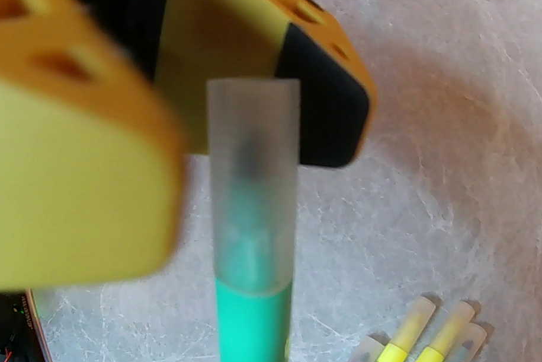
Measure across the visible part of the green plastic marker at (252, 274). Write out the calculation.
Real size ≈ 1.3 cm
Edges: (215, 274), (292, 274)
Apparent size = 292 − 215 = 77 px
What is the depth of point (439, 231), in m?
0.25
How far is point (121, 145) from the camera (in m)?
0.03
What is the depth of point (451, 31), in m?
0.34
